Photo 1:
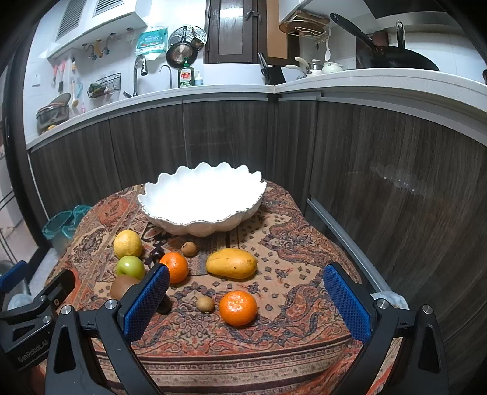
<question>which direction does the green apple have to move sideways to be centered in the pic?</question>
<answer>Right</answer>
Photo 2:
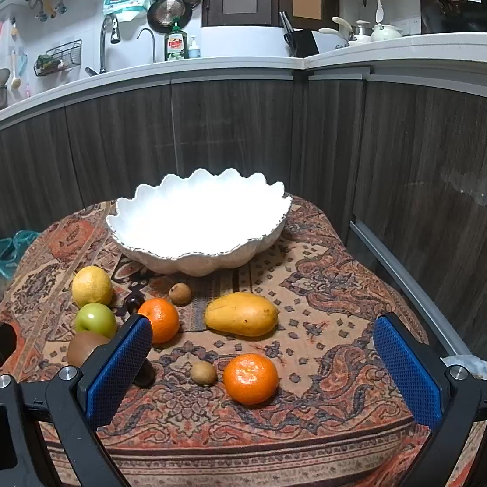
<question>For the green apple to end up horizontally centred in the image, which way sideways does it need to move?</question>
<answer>Right</answer>
